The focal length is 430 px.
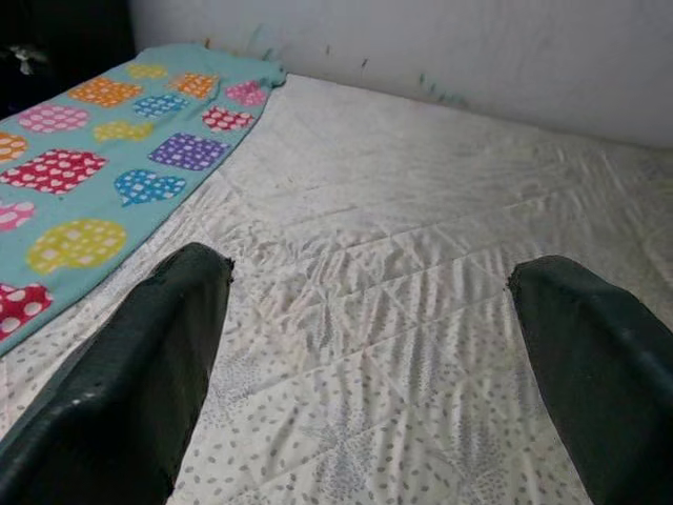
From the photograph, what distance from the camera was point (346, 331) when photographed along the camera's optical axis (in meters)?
0.591

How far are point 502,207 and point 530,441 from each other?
1.708ft

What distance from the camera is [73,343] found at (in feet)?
1.730

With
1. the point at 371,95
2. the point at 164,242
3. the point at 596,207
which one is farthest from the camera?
the point at 371,95

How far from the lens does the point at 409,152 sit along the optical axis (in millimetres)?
1044

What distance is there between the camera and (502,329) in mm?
631

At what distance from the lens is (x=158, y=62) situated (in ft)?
4.070

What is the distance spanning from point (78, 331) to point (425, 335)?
0.457m

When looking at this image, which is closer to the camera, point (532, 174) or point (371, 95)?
point (532, 174)

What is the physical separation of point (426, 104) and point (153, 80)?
2.570 ft

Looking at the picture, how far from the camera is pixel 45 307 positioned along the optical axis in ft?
1.824

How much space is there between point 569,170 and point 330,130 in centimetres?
61.2

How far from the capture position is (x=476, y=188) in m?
0.949

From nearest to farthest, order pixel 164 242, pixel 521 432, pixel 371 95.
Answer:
pixel 521 432, pixel 164 242, pixel 371 95

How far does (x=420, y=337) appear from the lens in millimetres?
599

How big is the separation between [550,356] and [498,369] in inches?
21.12

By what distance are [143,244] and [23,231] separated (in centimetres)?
18.2

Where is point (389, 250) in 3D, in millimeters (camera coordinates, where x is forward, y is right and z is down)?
(740, 93, 4)

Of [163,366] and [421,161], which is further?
[421,161]

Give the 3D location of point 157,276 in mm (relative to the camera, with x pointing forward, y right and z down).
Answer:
(78, -33, 5)

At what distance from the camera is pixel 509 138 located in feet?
3.908

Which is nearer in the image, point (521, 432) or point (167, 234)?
point (521, 432)

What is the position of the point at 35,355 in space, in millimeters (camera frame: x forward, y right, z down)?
(510, -358, 127)
